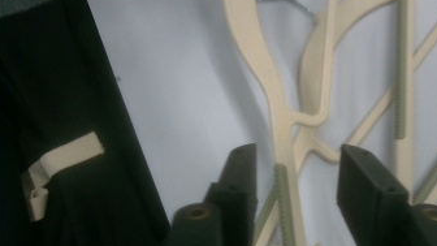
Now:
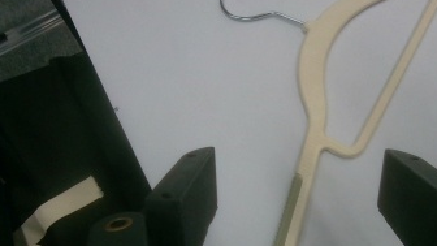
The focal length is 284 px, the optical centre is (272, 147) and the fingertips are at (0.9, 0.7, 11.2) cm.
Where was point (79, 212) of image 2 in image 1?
[82, 164]
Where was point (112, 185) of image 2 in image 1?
[113, 143]
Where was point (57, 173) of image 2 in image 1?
[62, 124]
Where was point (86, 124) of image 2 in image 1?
[89, 77]
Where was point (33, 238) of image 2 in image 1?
[39, 182]
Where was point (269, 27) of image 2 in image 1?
[279, 12]
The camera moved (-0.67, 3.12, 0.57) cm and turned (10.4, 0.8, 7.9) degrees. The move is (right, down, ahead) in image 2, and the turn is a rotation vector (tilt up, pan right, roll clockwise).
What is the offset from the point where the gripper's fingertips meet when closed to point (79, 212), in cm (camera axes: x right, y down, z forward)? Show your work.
Same point in image 1: (82, 164)
Lens distortion: small
With the camera's turn undone = (82, 164) rotated by (-10.4, -0.8, -7.9) degrees = (77, 245)
Parallax in y = 245 - 212 = 33 px
Pixels from centre = 245 - 147 = 98 px
Depth = (focal length * move down - pixels from centre * move ahead) / parallax = (284 * 3.12 - 98 * 0.57) / 33 = (886.08 - 55.86) / 33 = 830.22 / 33 = 25.2 cm
Right of the camera ≈ -17.3 cm
Down from the camera ≈ 5.9 cm
Offset = (right, down, depth) - fingertips = (-17.3, 5.9, 25.2) - (0.9, 0.7, 11.2) = (-18.2, 5.2, 14.0) cm
Between the fingers? no
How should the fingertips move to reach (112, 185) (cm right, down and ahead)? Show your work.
Same point in image 1: (113, 143)
Lens distortion: small
With the camera's turn undone = (113, 143) rotated by (-10.4, -0.8, -7.9) degrees = (109, 218)
Parallax in y = 218 - 185 = 33 px
Pixels from centre = 218 - 147 = 71 px
Depth = (focal length * move down - pixels from centre * move ahead) / parallax = (284 * 3.12 - 71 * 0.57) / 33 = (886.08 - 40.47) / 33 = 845.61 / 33 = 25.6 cm
Right of the camera ≈ -14.6 cm
Down from the camera ≈ 3.5 cm
Offset = (right, down, depth) - fingertips = (-14.6, 3.5, 25.6) - (0.9, 0.7, 11.2) = (-15.5, 2.8, 14.4) cm
Between the fingers? no
